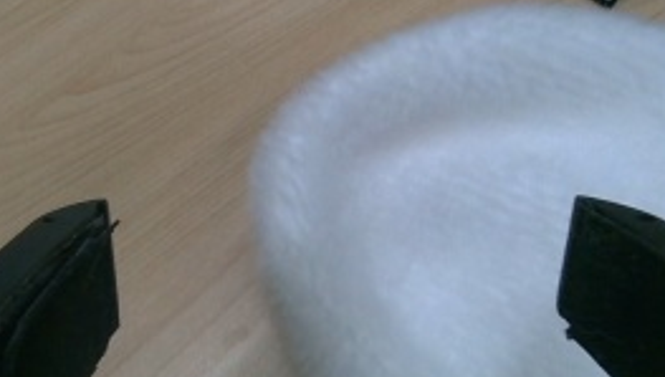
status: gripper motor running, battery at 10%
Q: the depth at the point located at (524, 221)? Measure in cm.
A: 20.0
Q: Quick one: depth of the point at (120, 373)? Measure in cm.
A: 17.2
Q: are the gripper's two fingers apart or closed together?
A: they're apart, with a wide gap between them.
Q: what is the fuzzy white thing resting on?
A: it's resting on a light brown wood-grain surface.
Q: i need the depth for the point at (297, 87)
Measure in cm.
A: 22.0
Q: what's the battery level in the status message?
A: 10%
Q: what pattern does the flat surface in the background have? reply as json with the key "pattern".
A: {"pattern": "wood grain"}
